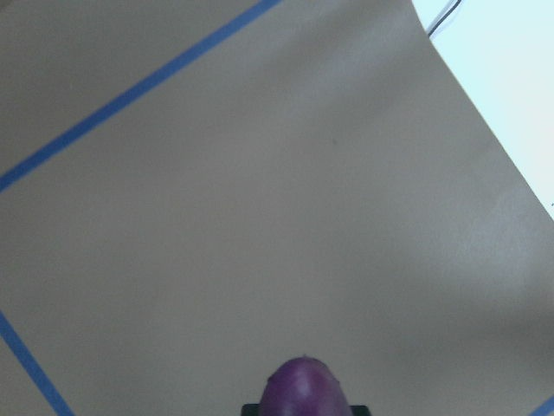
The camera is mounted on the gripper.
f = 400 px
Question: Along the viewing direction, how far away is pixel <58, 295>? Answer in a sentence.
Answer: Along the camera's viewing axis, pixel <58, 295> is 29.7 cm out.

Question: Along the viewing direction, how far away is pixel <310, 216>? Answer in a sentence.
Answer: Along the camera's viewing axis, pixel <310, 216> is 31.7 cm out.

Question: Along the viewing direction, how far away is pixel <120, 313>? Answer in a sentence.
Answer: Along the camera's viewing axis, pixel <120, 313> is 30.1 cm out.

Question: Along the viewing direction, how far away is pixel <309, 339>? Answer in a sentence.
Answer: Along the camera's viewing axis, pixel <309, 339> is 31.3 cm out.

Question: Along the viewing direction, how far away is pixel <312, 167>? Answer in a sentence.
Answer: Along the camera's viewing axis, pixel <312, 167> is 31.9 cm out.

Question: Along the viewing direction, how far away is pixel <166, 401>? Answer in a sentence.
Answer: Along the camera's viewing axis, pixel <166, 401> is 30.1 cm out.

